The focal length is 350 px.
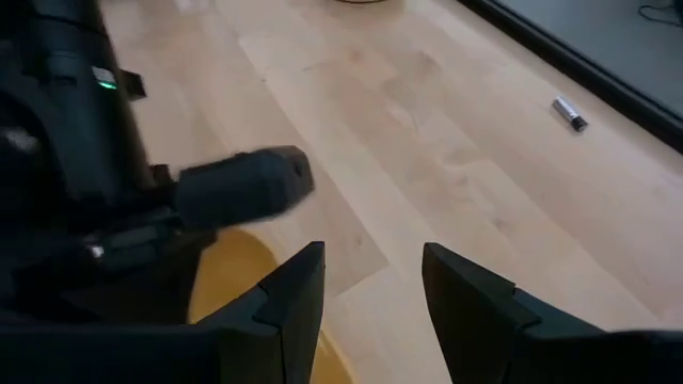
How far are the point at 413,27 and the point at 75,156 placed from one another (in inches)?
16.94

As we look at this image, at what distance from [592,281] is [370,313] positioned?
169 millimetres

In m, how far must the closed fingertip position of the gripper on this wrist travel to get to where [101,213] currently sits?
0.10

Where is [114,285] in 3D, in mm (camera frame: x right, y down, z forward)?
(-80, 32, 119)

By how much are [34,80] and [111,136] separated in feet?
0.08

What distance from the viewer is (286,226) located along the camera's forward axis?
0.938ft

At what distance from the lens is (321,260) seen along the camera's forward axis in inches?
3.67

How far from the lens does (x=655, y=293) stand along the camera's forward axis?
25.1 cm

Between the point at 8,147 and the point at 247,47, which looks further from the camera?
the point at 247,47

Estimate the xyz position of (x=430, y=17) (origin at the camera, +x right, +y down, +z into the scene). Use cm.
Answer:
(11.5, -23.5, 46.0)

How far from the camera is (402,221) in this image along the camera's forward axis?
0.29 meters

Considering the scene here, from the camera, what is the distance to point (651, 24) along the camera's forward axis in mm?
1905

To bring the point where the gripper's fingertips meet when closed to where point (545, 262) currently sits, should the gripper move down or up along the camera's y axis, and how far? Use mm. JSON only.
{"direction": "down", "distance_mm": 36}

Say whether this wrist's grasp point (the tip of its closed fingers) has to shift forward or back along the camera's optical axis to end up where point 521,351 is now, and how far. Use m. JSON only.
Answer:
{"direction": "back", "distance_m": 0.051}

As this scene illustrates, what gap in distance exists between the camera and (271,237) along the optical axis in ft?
0.92

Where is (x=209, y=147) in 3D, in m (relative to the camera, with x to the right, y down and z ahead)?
(-0.132, -0.044, 0.335)

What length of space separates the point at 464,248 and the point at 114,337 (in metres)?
0.27

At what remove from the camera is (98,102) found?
122 mm

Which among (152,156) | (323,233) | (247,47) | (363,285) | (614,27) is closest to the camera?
(363,285)

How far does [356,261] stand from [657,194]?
0.890 feet

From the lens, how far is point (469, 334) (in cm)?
7.5

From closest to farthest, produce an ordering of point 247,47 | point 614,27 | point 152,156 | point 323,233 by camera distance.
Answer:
point 323,233, point 152,156, point 247,47, point 614,27

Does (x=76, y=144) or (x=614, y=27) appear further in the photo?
(x=614, y=27)

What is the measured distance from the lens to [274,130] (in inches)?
13.64

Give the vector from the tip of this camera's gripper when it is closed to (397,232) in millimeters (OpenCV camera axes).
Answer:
(32, 13, 173)

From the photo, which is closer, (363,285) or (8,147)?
(8,147)

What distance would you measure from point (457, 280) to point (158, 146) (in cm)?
33.7
